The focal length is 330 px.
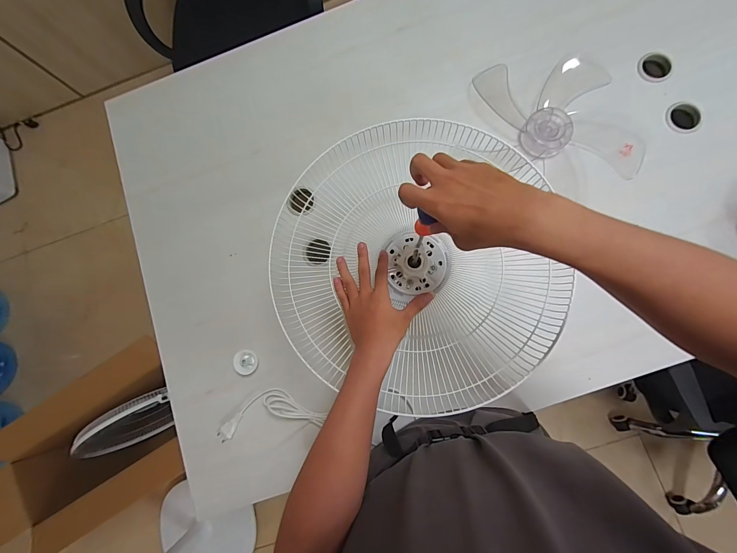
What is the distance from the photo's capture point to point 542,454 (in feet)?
1.161

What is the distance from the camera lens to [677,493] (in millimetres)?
1153

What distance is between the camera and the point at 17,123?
1613 millimetres

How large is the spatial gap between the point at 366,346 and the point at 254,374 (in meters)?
0.344

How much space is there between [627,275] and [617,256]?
0.019 m

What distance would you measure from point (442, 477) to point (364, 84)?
75.7 cm

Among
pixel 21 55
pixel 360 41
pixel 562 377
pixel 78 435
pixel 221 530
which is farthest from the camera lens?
pixel 21 55

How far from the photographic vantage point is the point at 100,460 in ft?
3.880

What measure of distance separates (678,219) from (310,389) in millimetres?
805

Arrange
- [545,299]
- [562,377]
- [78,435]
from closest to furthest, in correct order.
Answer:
[545,299]
[562,377]
[78,435]

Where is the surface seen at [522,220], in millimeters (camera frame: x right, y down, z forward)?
(138, -50, 296)

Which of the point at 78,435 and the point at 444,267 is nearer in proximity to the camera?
the point at 444,267

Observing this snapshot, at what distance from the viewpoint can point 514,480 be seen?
1.001ft

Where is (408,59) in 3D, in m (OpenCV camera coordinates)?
(0.085, -0.471, 0.715)

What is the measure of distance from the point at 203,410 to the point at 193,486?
145 millimetres

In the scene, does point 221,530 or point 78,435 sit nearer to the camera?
point 78,435

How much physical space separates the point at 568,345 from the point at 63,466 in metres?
1.486

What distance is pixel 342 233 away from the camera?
0.551 m

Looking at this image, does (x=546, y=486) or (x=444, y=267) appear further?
(x=444, y=267)

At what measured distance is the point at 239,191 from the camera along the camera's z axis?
0.727m

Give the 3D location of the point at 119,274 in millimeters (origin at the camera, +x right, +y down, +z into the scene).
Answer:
(-1180, -12, 1560)

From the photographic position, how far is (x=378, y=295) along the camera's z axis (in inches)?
19.18

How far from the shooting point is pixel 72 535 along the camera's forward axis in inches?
36.23
